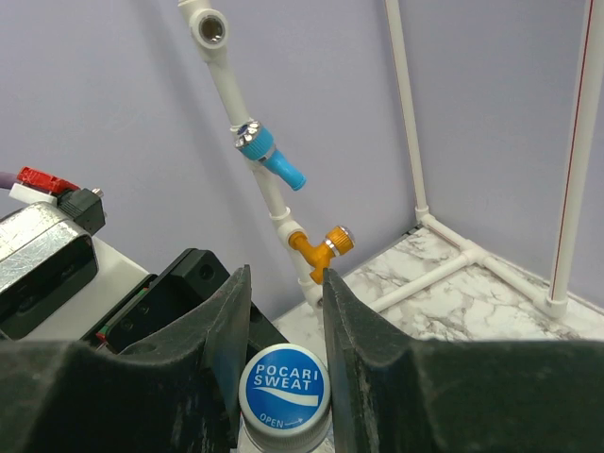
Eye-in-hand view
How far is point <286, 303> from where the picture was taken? 88.3 centimeters
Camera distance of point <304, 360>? 11.8 centimeters
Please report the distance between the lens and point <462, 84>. 65.1 centimeters
